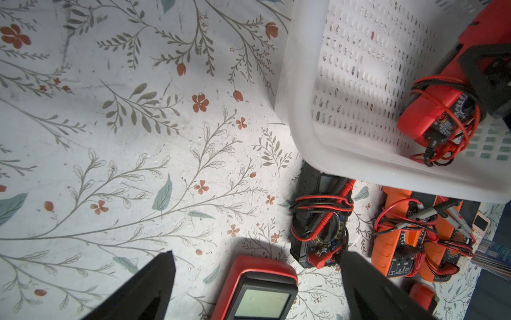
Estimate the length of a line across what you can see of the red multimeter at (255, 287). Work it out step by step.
Actual size ≈ 8.8 cm
Edge pixels: (223, 287), (297, 287)
Size in the image = 297 - 223 = 74 px
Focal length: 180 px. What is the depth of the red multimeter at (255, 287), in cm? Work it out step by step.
Distance = focal length * actual size / size in the image = 180 * 8.8 / 74 = 21.4 cm
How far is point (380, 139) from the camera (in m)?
0.264
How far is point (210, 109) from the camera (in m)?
0.179
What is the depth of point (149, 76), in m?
0.157
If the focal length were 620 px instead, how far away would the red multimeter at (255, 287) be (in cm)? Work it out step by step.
Distance = focal length * actual size / size in the image = 620 * 8.8 / 74 = 73.7 cm
